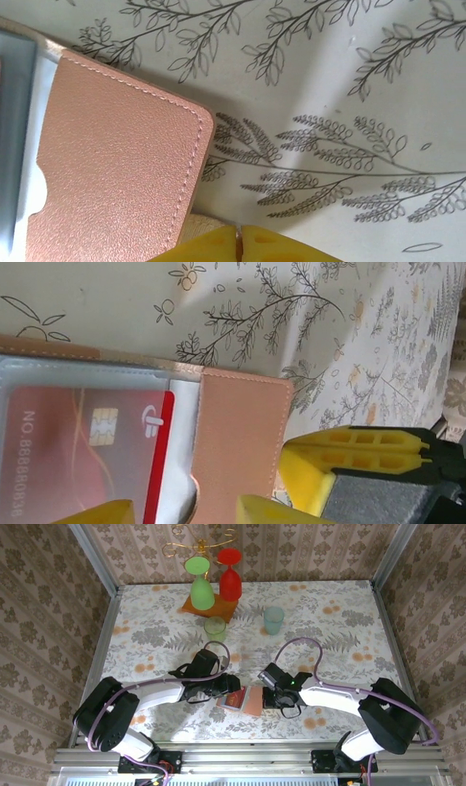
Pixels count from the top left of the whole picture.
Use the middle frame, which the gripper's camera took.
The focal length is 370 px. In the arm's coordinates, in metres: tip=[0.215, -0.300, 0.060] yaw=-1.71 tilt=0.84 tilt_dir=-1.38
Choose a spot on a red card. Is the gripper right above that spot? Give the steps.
Red card: pixel (89, 445)
Where the gripper would land: (111, 476)
Error right in the image ≈ -0.007 m
Error up in the image ≈ 0.012 m
Image right, in the arm's axes = (cos(yaw), sin(yaw)) = (cos(-1.71), sin(-1.71)) = (-0.139, -0.990)
Image up, in the arm's axes = (-sin(yaw), cos(yaw)) = (0.990, -0.139)
Move = error right * image right + error up * image up = -0.007 * (-0.139, -0.990) + 0.012 * (0.990, -0.139) = (0.013, 0.005) m
New position = tip + move = (0.215, -0.300) + (0.013, 0.005) = (0.228, -0.295) m
Distance to move = sqrt(0.013^2 + 0.005^2) = 0.014 m
Lined up (within 0.02 m)? 0.014 < 0.02, so yes
